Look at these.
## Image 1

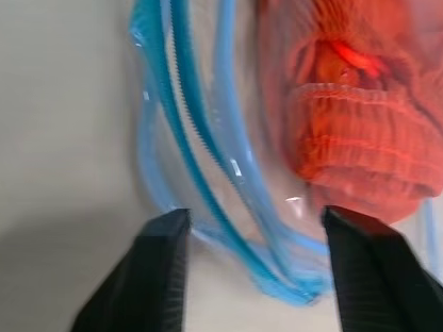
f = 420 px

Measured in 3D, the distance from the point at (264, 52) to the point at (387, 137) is 49 mm.
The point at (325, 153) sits 131 mm from the camera.
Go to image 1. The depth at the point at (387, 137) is 139 mm.
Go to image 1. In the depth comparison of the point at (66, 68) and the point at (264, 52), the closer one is the point at (66, 68).
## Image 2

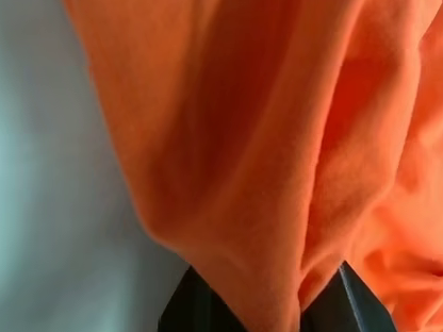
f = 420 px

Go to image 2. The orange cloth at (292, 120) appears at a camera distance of 58 mm.
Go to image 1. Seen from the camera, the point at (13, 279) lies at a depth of 95 mm.
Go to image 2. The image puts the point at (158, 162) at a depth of 63 mm.
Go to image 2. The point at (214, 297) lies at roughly 61 mm from the camera.
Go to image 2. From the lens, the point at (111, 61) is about 61 mm away.
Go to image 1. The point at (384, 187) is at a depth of 144 mm.
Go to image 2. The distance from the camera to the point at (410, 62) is 65 mm.
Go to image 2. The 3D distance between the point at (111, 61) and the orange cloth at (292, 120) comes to 27 mm.
